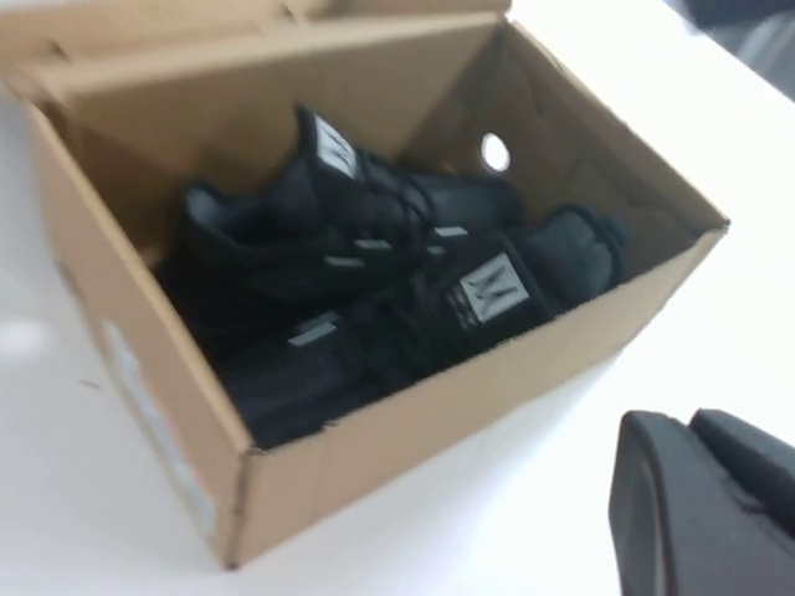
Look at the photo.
Operator: Provide the 3D position vector of the white label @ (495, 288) in the camera's frame, axes x right, y down, z forward, in meters.
Robot: [0.053, -0.013, 0.390]
Operator: If the camera's axes are x right, y down, z forward, what are the coordinates of the shoe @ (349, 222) relative to the camera, in meters?
Robot: [-0.024, -0.051, 0.422]
